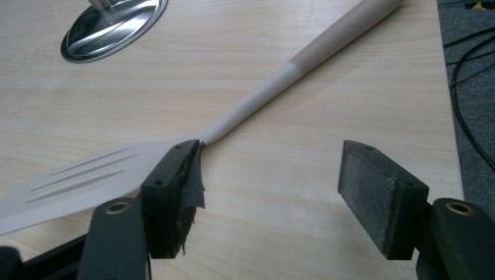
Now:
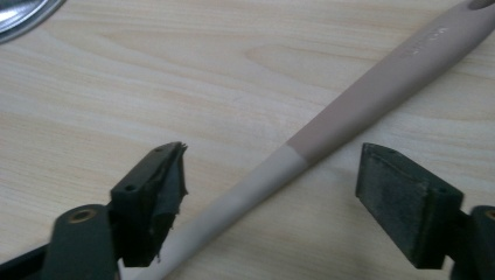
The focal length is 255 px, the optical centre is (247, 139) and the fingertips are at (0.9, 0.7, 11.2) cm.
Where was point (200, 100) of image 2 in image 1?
[232, 61]
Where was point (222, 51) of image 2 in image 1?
[245, 35]
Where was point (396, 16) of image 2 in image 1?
out of view
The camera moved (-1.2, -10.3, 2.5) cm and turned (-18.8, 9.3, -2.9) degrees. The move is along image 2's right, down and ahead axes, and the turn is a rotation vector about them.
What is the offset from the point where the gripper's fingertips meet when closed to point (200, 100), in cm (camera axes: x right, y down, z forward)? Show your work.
Same point in image 1: (232, 61)
Lens distortion: small
With the camera's turn undone = (232, 61) rotated by (18.8, -9.3, 2.9) degrees = (190, -51)
Shift in y = -51 − 100 = -151 px
Pixels from centre = -51 − 139 = -190 px
Depth = (focal length × move down − pixels from centre × move ahead) ÷ shift = (255 × (-10.3) − (-190) × 2.5) ÷ (-151) = (-2626.5 − (-475)) ÷ (-151) = -2151.5 ÷ (-151) = 14.2 cm
Right of the camera = (x − centre x) × depth ÷ focal length = (200 − 247) × 14.2 ÷ 255 = -2.6 cm
Down from the camera = (y − centre y) × depth ÷ focal length = (100 − 139) × 14.2 ÷ 255 = -2.2 cm
From the fingertips = (right, down, depth) − fingertips = (-2.6, -2.2, 14.2) − (0.9, 0.7, 11.2) = (-3.5, -2.9, 3.0) cm
If I closed now, would that point be between the fingertips? no
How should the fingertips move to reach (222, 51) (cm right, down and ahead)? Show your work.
Same point in image 1: (245, 35)
Lens distortion: small
With the camera's turn undone = (245, 35) rotated by (18.8, -9.3, 2.9) degrees = (207, -87)
Shift in y = -87 − 51 = -138 px
Pixels from centre = -87 − 139 = -226 px
Depth = (focal length × move down − pixels from centre × move ahead) ÷ shift = (255 × (-10.3) − (-226) × 2.5) ÷ (-138) = (-2626.5 − (-565)) ÷ (-138) = -2061.5 ÷ (-138) = 14.9 cm
Right of the camera = (x − centre x) × depth ÷ focal length = (222 − 247) × 14.9 ÷ 255 = -1.5 cm
Down from the camera = (y − centre y) × depth ÷ focal length = (51 − 139) × 14.9 ÷ 255 = -5.1 cm
From the fingertips = (right, down, depth) − fingertips = (-1.5, -5.1, 14.9) − (0.9, 0.7, 11.2) = (-2.4, -5.8, 3.7) cm
If I closed now, would that point be between the fingertips? no
